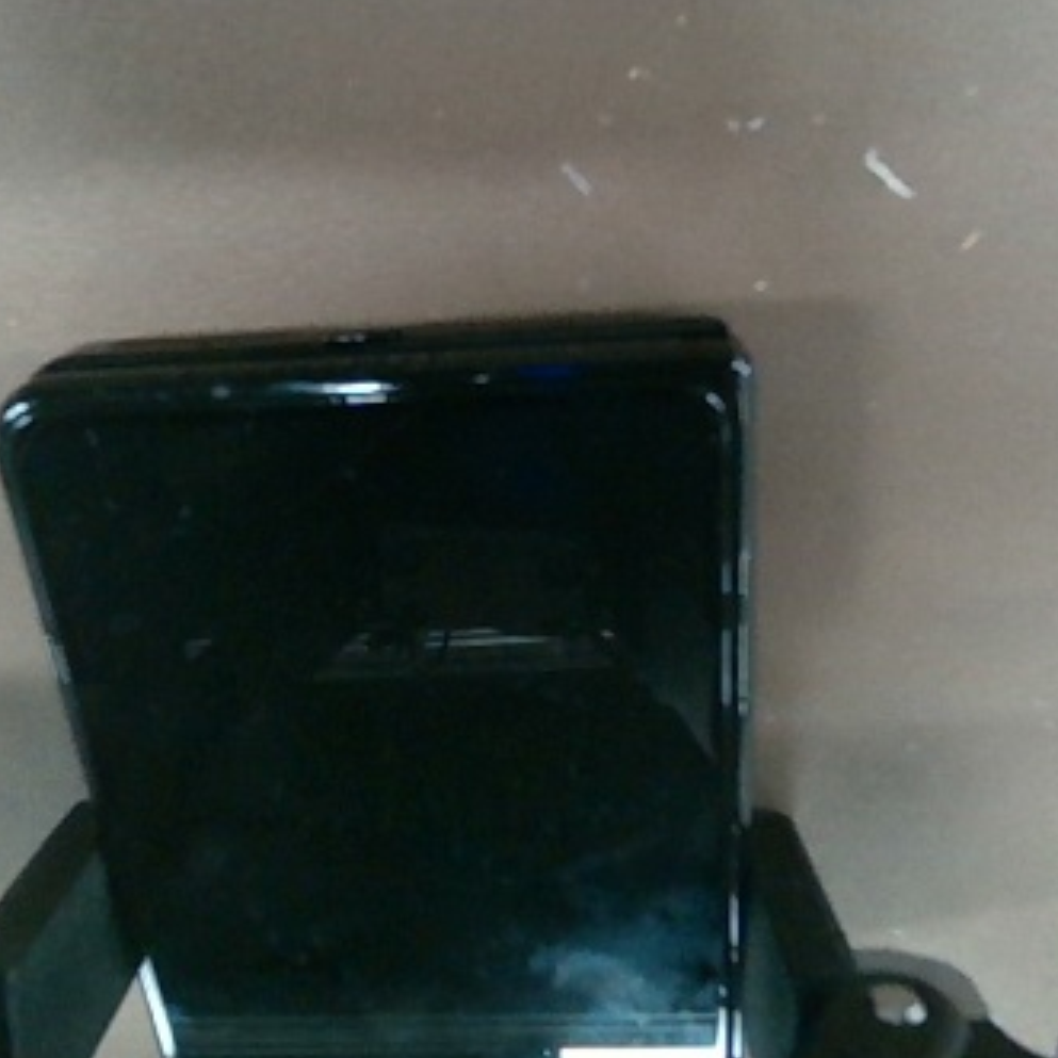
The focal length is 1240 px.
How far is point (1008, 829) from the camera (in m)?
0.14
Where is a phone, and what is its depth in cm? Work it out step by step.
Position in the image: (394, 596)
Endpoints: (81, 743), (743, 743)
Span in pixels = 743 - 81 = 662 px
True span ≈ 6.9 cm
Depth = focal length × true span / span in pixels = 1240 × 6.9 / 662 = 12.9 cm
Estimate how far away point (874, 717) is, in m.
0.14
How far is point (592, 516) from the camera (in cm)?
11.7
